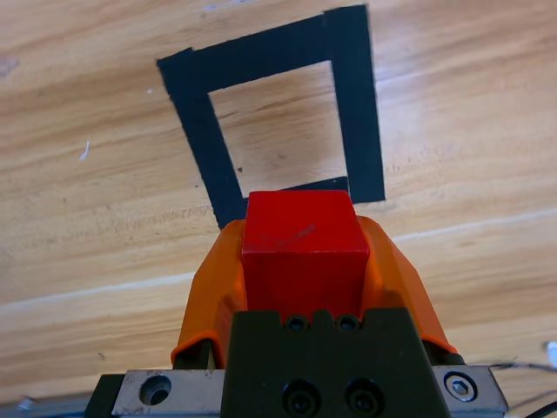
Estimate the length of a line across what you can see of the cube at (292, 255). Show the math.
Real size ≈ 3.9 cm
Endpoints: (242, 255), (369, 255)
Size in the image = 369 - 242 = 127 px
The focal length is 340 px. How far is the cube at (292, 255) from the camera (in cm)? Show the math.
Distance = focal length · real size / size in the image = 340 · 3.9 / 127 = 10.4 cm
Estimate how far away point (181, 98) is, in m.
0.18
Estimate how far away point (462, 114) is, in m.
0.17
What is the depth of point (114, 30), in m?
0.16
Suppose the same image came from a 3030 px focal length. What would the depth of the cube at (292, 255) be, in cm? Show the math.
Distance = focal length · real size / size in the image = 3030 · 3.9 / 127 = 93.0 cm
